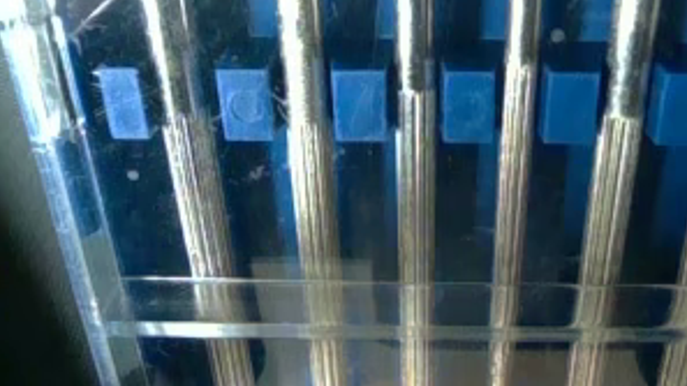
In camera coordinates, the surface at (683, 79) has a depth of 0.064 m.
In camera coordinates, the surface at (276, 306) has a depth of 0.082 m.
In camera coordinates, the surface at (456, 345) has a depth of 0.081 m.
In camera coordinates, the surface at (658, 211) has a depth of 0.072 m.
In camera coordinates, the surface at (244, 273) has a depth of 0.081 m.
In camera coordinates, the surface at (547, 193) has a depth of 0.072 m.
